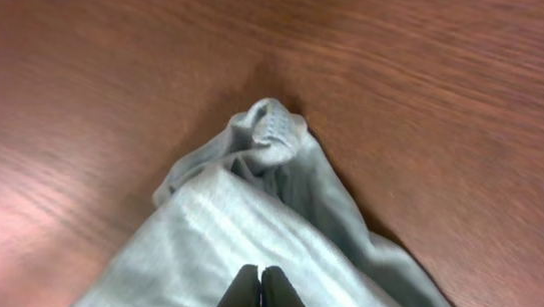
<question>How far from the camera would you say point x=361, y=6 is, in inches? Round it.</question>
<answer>About 7 in from the camera.</answer>
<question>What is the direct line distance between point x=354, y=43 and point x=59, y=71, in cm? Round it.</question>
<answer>About 21 cm, straight-line.</answer>
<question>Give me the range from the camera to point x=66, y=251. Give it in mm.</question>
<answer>245 mm from the camera.</answer>
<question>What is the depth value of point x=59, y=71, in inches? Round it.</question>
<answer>9 in from the camera.</answer>
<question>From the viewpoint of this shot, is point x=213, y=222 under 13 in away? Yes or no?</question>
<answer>yes</answer>
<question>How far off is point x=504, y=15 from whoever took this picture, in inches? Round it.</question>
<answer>Around 7 in.</answer>
